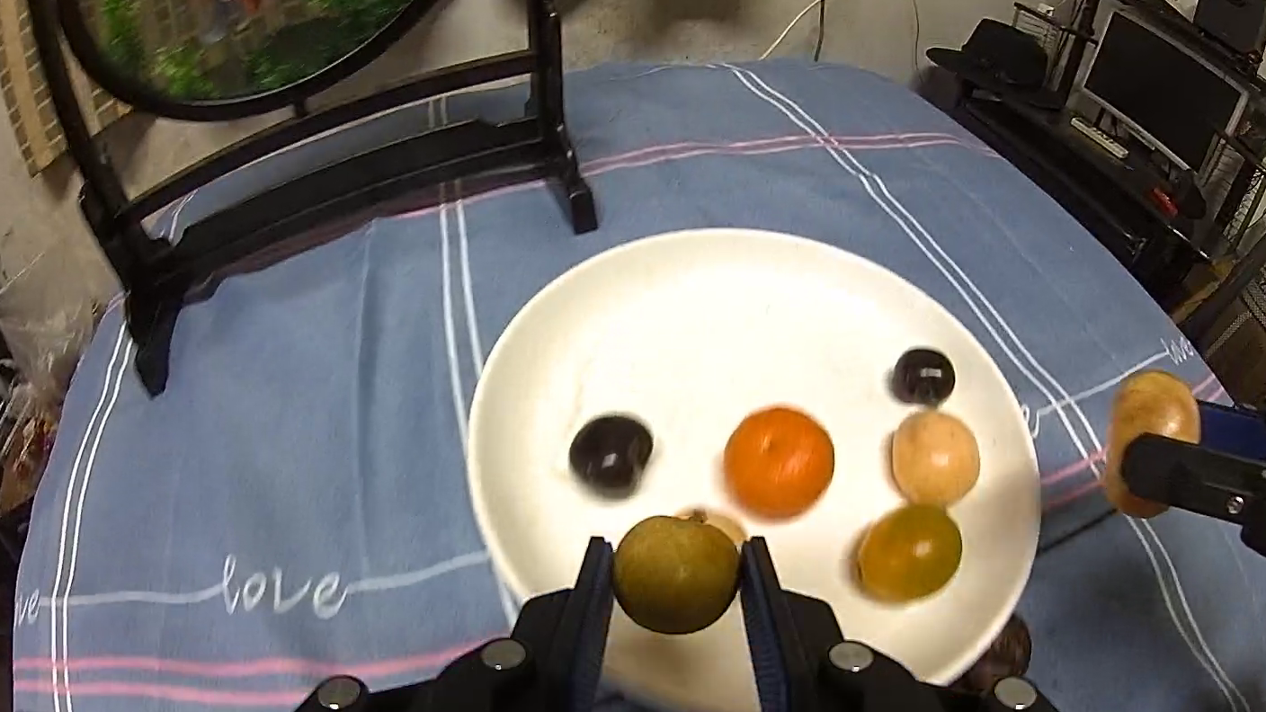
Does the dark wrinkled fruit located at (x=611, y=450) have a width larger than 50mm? no
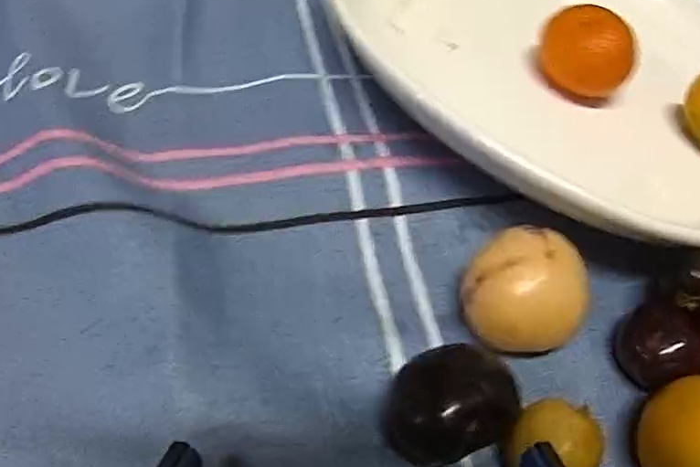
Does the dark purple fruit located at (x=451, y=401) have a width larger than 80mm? no
